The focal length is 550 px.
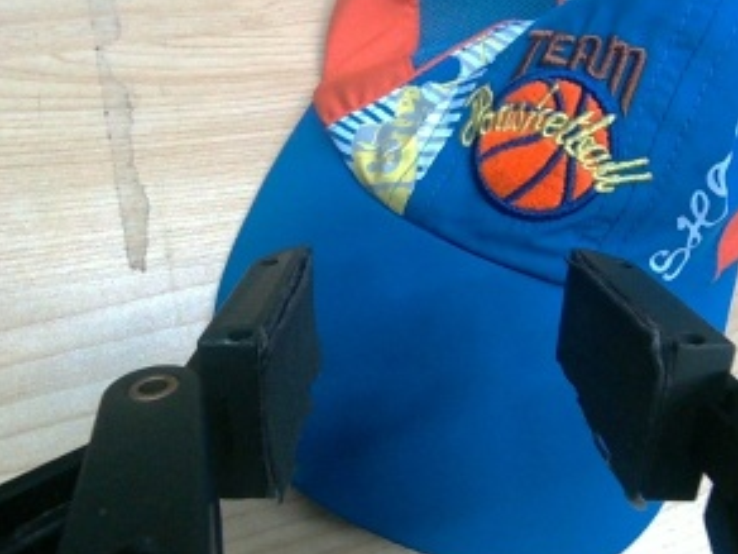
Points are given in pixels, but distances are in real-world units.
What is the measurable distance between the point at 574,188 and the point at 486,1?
0.095m

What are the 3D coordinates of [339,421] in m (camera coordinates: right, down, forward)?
(-0.007, 0.034, 0.131)

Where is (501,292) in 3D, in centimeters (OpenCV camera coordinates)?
(3.3, 0.4, 13.4)

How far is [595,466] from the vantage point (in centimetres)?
13.3

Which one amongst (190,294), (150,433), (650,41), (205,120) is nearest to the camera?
(150,433)

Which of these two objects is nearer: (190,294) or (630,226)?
(630,226)

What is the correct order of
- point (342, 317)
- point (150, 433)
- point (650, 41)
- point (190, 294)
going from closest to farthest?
point (150, 433) → point (650, 41) → point (342, 317) → point (190, 294)

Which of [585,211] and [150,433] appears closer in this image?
[150,433]

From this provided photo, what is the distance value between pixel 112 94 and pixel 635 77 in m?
0.167

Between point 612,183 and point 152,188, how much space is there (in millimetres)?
138

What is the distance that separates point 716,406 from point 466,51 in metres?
0.122

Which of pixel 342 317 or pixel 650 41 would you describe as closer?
pixel 650 41

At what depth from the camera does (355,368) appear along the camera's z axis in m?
0.134

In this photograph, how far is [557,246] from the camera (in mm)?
129

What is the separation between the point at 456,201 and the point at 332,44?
0.100m

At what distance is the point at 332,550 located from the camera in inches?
5.48

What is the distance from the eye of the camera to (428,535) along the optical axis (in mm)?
126

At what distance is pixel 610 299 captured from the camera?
3.30 inches

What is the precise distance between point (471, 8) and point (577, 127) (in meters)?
0.086

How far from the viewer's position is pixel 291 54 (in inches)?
8.23

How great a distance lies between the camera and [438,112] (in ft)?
0.470

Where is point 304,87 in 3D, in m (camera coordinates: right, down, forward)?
(-0.024, -0.070, 0.203)

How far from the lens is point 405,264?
0.458 feet
